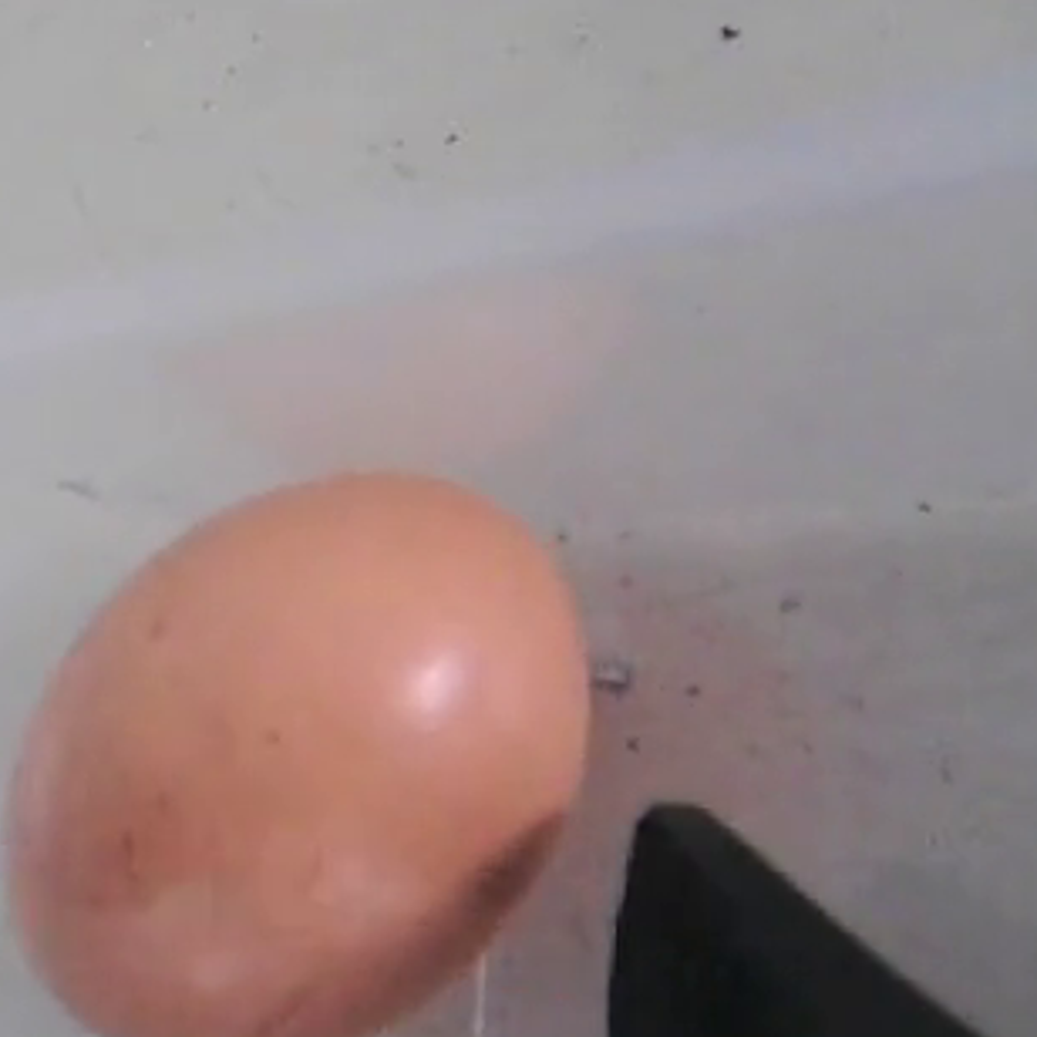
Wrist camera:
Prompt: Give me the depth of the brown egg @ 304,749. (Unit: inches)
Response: 4.8 in from the camera.

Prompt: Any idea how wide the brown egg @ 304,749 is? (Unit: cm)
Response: Close to 4.0 cm.

